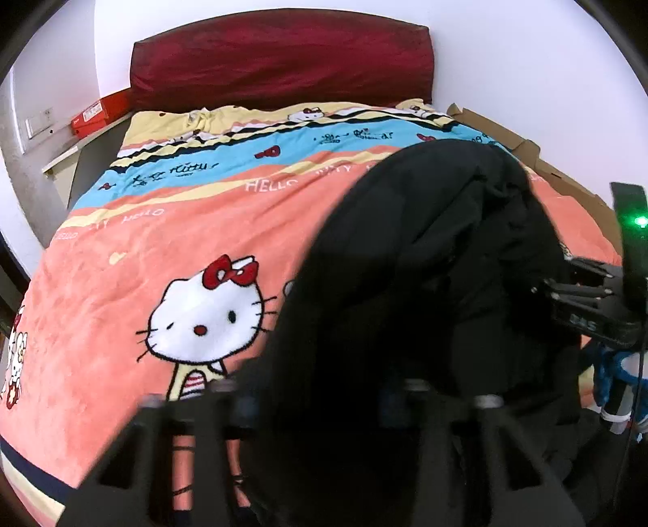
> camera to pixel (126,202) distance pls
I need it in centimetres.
Approx. 42.7 centimetres.
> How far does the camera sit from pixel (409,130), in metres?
Approx. 0.706 metres.
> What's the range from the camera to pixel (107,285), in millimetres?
Approx. 257 millimetres.
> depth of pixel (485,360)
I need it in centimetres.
Approx. 16.7 centimetres.
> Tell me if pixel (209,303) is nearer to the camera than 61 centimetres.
Yes.
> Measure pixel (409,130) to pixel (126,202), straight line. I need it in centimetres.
Approx. 86.4 centimetres.
